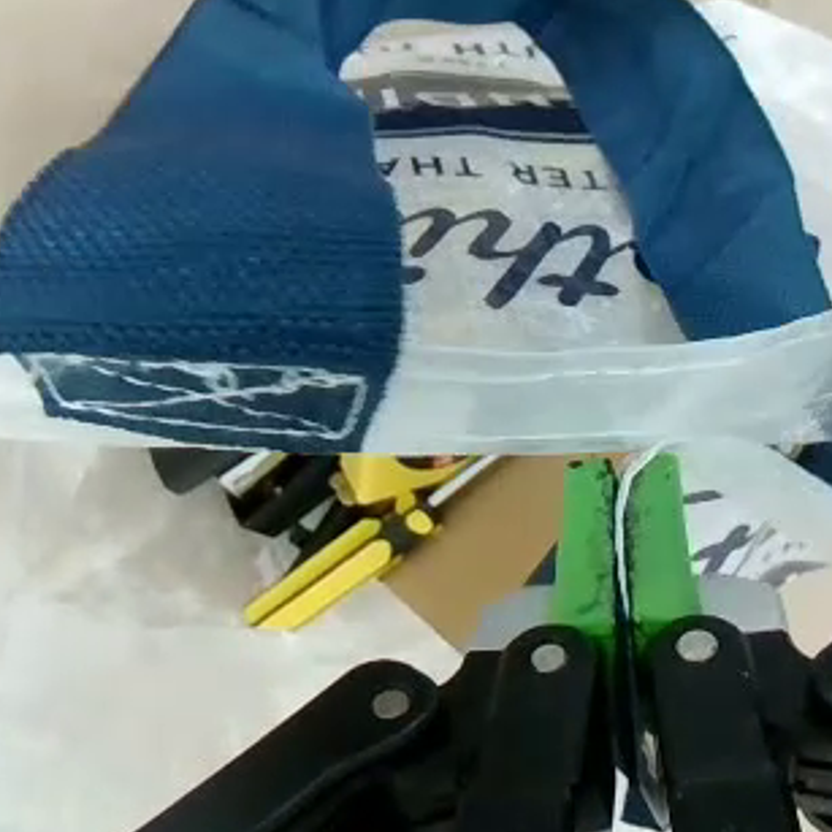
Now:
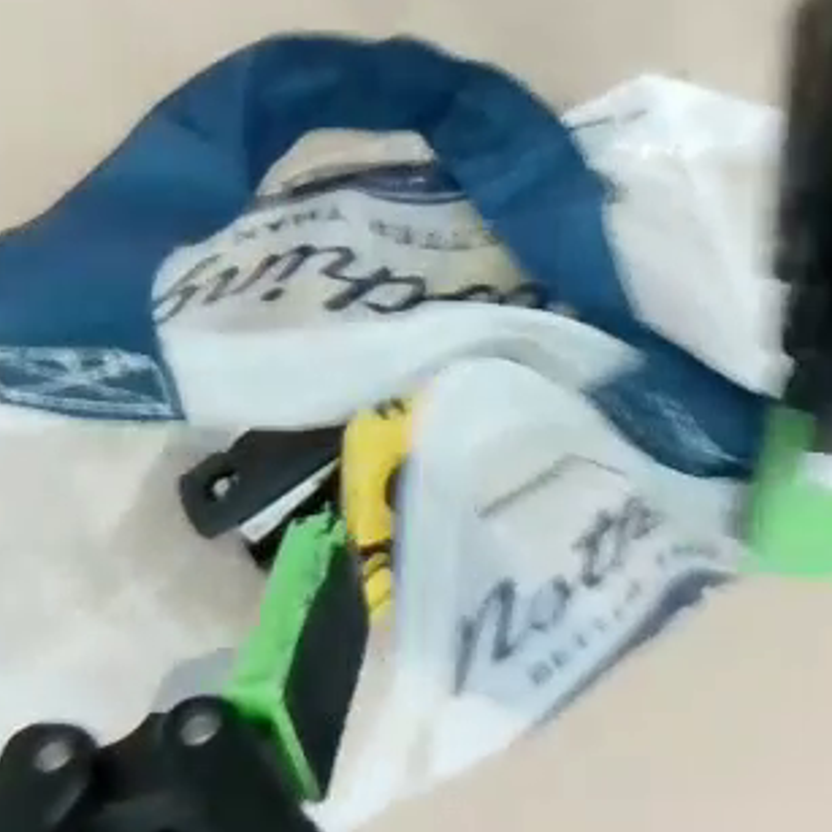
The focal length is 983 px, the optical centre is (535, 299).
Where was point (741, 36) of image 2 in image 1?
out of view
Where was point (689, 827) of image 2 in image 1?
hidden
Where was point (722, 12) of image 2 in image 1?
out of view
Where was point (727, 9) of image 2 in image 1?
out of view
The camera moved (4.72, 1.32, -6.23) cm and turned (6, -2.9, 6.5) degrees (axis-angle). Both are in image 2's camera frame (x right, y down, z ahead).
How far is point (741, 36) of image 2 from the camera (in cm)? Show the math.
Same point in image 1: out of view, so can't triangulate
Estimated depth ≈ 48.7 cm
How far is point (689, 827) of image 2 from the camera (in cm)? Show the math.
Same point in image 1: hidden, so can't triangulate
Estimated depth ≈ 43.3 cm
